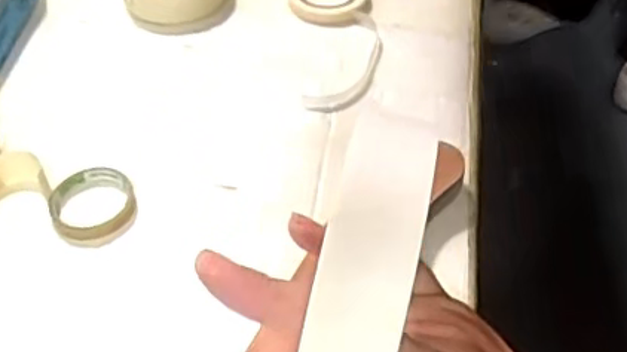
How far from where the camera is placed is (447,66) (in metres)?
0.421

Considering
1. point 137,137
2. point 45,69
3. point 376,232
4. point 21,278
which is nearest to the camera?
point 376,232

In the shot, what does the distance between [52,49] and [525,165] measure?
116.4 cm

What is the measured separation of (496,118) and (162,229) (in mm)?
1197

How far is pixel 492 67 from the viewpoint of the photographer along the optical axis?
145.5 cm

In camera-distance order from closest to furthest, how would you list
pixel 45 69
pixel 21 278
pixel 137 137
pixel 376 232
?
pixel 376 232
pixel 21 278
pixel 137 137
pixel 45 69

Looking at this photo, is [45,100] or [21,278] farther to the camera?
[45,100]

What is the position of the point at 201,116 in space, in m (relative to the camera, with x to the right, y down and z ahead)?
(-0.052, -0.028, 0.385)

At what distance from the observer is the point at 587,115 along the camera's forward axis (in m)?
1.448

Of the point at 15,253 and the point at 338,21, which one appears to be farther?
the point at 338,21

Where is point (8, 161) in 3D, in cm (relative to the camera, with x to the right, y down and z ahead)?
(-12.9, -0.7, 35.7)

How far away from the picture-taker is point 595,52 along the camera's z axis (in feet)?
4.795

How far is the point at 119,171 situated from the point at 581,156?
4.027 feet

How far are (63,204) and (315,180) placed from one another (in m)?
0.107

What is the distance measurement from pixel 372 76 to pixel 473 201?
0.288 feet

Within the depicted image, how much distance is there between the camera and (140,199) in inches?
13.86

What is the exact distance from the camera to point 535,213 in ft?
4.912

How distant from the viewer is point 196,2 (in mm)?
427

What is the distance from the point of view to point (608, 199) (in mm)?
1483

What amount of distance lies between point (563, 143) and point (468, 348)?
127.4cm

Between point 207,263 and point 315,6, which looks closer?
point 207,263

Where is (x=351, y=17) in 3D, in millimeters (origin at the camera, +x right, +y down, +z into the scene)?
(20, -85, 435)

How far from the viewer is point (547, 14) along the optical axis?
1.467 meters
